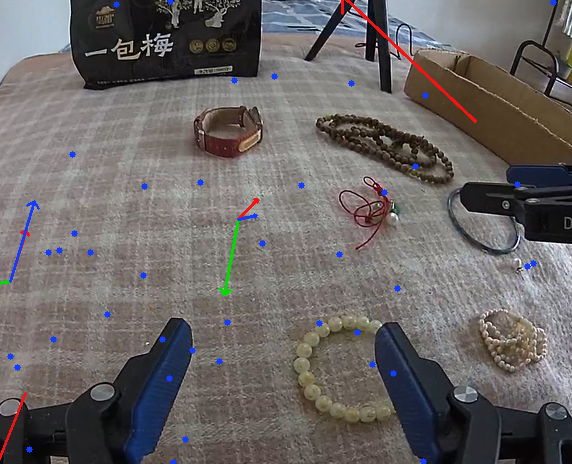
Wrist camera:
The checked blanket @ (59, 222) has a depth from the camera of 0.198 metres.
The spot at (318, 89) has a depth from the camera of 0.373 metres.
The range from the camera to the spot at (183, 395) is 0.140 metres.
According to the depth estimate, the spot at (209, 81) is 0.365 metres from the camera.
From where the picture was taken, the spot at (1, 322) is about 0.143 metres away.
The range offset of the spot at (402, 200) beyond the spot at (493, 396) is 0.101 metres.
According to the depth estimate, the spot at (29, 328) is 0.146 metres from the camera.
